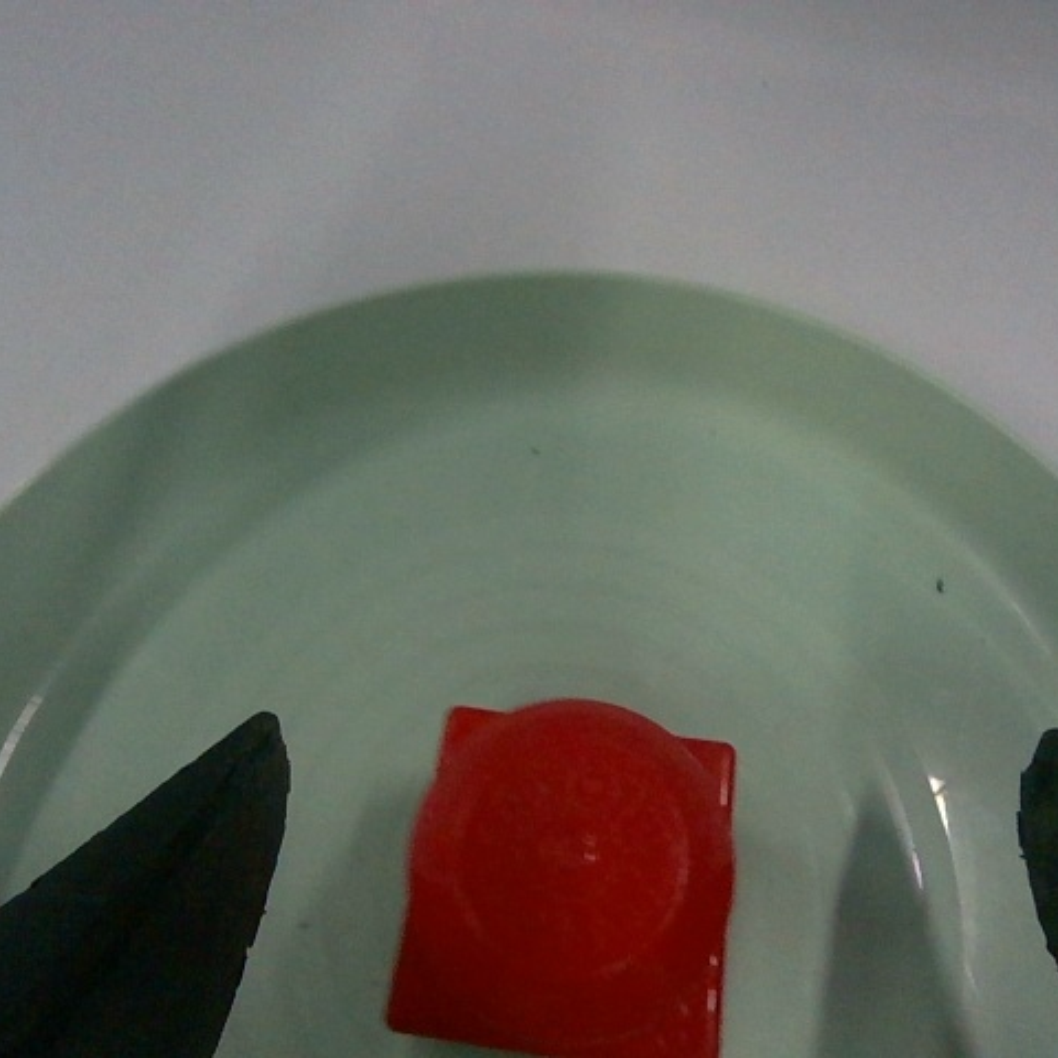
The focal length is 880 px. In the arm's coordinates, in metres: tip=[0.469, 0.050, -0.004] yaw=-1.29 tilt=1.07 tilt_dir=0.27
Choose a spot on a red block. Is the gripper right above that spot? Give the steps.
Red block: at (571, 860)
Going straight down, the gripper lands at: (654, 739)
Gap right in the image ≈ -0.010 m
Gap up in the image ≈ -0.016 m
Image right, in the arm's axes = (cos(yaw), sin(yaw)) = (cos(-1.29), sin(-1.29)) = (0.277, -0.961)
Image up, in the arm's axes = (-sin(yaw), cos(yaw)) = (0.961, 0.277)
Move = gap right × image right + gap up × image up = -0.010 × (0.277, -0.961) + (-0.016) × (0.961, 0.277) = (-0.018, 0.005) m
Target = tip + move = (0.469, 0.050) + (-0.018, 0.005) = (0.451, 0.055) m
Length of the move = √((-0.018)² + 0.005²) = 0.019 m
Lined up (within 0.02 m)? 0.019 < 0.02, so yes
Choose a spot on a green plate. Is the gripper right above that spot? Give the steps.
Green plate: at (655, 497)
Going straight down, the gripper lands at: (654, 739)
Gap right in the image ≈ 0.004 m
Gap up in the image ≈ 0.050 m
Image right, in the arm's axes = (cos(yaw), sin(yaw)) = (cos(-1.29), sin(-1.29)) = (0.277, -0.961)
Image up, in the arm's axes = (-sin(yaw), cos(yaw)) = (0.961, 0.277)
Move = gap right × image right + gap up × image up = 0.004 × (0.277, -0.961) + 0.050 × (0.961, 0.277) = (0.049, 0.010) m
Target = tip + move = (0.469, 0.050) + (0.049, 0.010) = (0.518, 0.060) m
Length of the move = √(0.049² + 0.010²) = 0.050 m
Lined up (within 0.02 m)? 0.050 ≥ 0.02, so no
